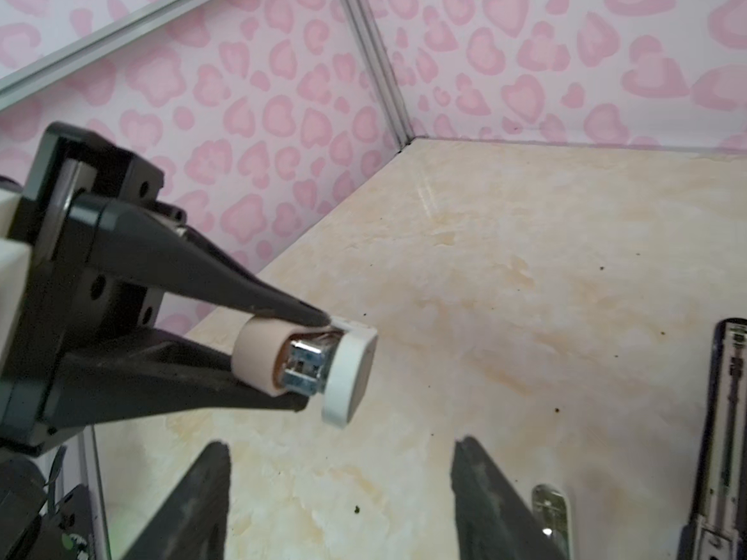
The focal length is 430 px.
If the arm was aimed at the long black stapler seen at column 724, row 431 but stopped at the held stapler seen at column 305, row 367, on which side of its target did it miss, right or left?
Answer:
left
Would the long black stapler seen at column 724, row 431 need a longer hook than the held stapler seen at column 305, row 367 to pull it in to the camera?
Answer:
yes
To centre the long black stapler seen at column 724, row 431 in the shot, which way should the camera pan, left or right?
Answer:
right
